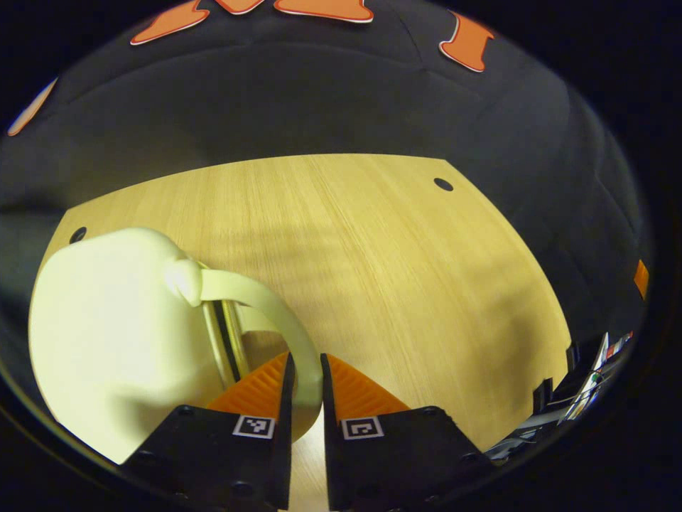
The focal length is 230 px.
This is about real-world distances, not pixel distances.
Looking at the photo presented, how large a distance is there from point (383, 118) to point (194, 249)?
1.591ft

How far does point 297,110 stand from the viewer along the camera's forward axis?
0.342 meters

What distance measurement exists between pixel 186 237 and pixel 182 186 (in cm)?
17.8

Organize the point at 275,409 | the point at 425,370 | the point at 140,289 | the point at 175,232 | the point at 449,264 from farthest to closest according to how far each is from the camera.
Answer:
the point at 449,264 → the point at 175,232 → the point at 425,370 → the point at 140,289 → the point at 275,409

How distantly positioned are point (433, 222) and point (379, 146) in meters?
0.250

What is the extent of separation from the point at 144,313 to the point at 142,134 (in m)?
0.409

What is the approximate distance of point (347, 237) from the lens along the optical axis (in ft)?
1.249

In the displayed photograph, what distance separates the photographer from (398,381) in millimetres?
252

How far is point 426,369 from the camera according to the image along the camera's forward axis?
0.878 feet

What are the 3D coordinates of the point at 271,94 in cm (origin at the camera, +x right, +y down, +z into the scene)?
(-10.6, -32.1, 28.8)

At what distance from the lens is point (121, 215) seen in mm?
317

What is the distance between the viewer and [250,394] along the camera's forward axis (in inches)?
3.21

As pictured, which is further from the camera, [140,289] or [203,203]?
[203,203]

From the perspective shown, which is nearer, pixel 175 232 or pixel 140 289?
pixel 140 289

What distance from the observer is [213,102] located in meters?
0.256

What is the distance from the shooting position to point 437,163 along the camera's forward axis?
24.92 inches

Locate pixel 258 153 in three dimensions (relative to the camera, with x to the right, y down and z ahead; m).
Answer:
(-0.170, -0.254, 0.420)

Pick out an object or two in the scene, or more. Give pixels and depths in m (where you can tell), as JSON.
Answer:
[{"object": "wooden table", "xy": [387, 249], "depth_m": 0.382}, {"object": "small cream suitcase", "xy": [103, 335]}]
